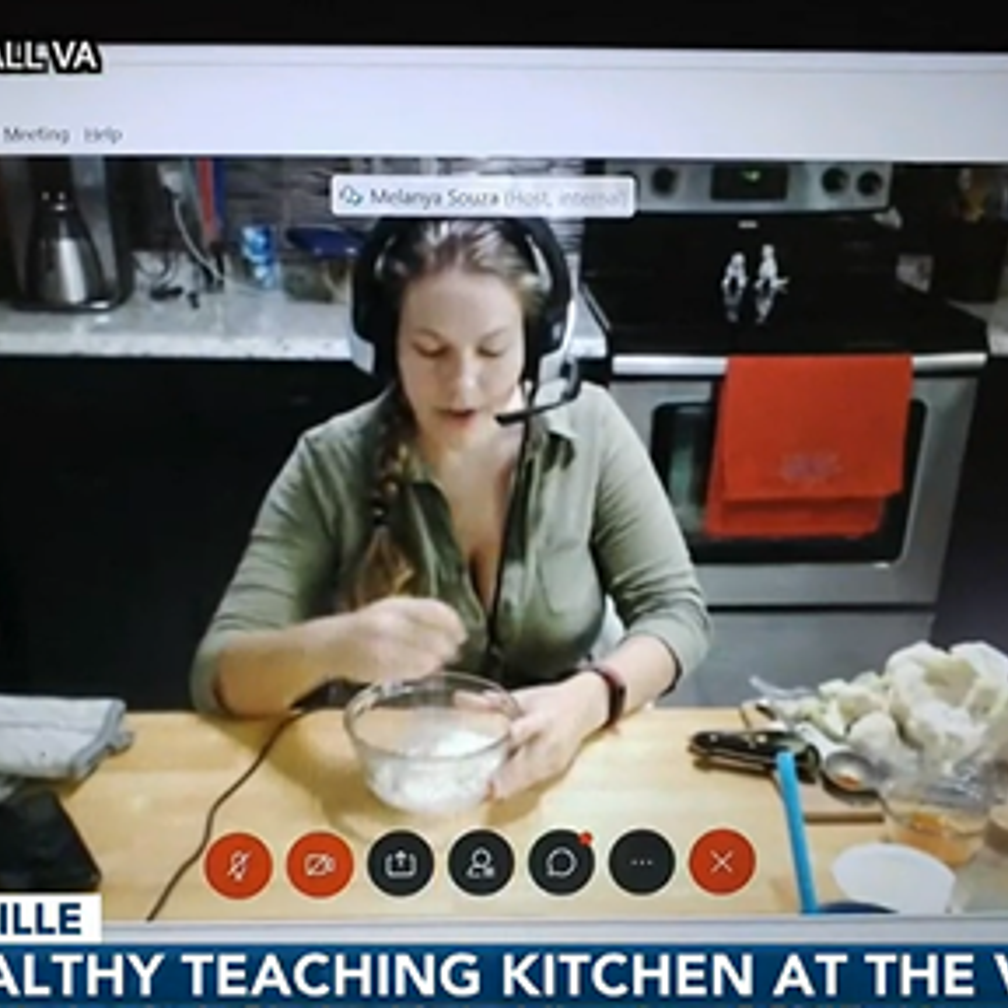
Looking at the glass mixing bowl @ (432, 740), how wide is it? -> Approx. 0.16 m.
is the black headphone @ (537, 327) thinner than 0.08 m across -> No.
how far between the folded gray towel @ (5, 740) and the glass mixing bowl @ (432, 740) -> Approx. 0.39 m.
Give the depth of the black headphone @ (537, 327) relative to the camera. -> Approx. 1.63 m.
